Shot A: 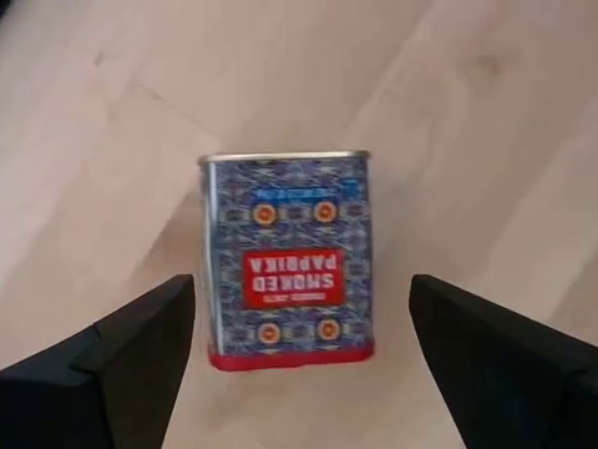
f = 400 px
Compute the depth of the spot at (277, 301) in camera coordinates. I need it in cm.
14.7 cm
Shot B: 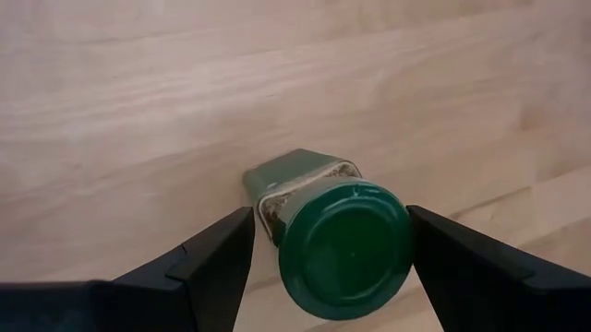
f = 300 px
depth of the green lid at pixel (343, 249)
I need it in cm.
8.7 cm
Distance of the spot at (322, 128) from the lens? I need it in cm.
19.3 cm
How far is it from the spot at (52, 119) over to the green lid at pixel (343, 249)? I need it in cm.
16.5 cm
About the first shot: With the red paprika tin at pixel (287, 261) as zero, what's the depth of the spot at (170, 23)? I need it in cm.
3.2 cm
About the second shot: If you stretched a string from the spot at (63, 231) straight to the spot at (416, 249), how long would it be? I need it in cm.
18.0 cm
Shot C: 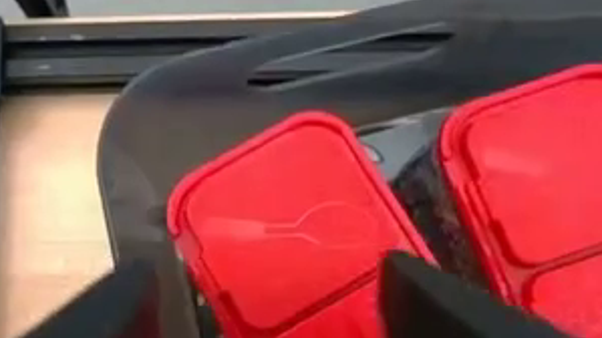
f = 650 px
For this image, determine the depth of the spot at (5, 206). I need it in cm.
22.0 cm
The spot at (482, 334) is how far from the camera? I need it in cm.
7.8 cm
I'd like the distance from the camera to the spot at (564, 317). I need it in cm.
14.2 cm
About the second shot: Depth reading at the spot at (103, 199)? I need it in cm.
16.6 cm
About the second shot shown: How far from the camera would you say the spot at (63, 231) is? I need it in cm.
16.3 cm
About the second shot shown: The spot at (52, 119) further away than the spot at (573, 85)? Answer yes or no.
No
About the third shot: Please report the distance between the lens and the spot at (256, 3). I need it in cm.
112.9 cm
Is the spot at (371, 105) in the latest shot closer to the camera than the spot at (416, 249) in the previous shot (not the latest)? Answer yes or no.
No
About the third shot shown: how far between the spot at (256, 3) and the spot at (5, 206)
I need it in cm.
95.8 cm
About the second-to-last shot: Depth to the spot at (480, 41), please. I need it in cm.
21.5 cm
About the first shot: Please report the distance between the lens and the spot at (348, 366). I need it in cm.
20.0 cm
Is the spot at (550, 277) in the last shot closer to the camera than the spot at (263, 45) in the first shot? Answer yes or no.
Yes
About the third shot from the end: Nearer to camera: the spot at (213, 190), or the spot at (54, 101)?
The spot at (213, 190)
